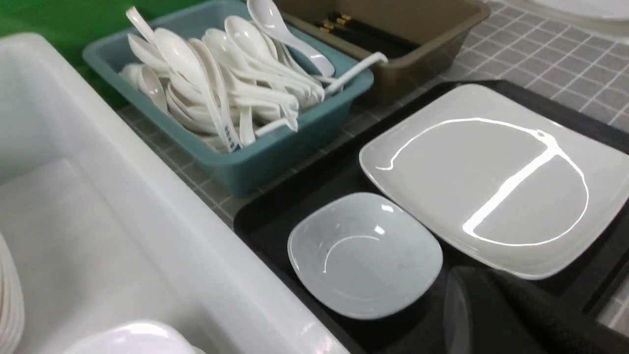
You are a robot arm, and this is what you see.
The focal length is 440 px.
Operator: If I'm looking through this camera, how far away is pixel column 404, row 218, in cm?
Robot: about 43.8 cm
Operator: What distance separates the dish at column 364, row 252 from the camera, in cm?
Robot: about 43.0 cm
Operator: Depth of pixel column 149, row 308 from the viewer, in cm?
Robot: about 39.6 cm
Operator: Tell me how far into the scene pixel column 536, row 241 sits, measured from the camera. In cm, please.
Robot: about 43.7 cm
Operator: So how far is pixel column 404, row 218 from the dish at column 364, row 252, in cm?
Robot: about 5.3 cm
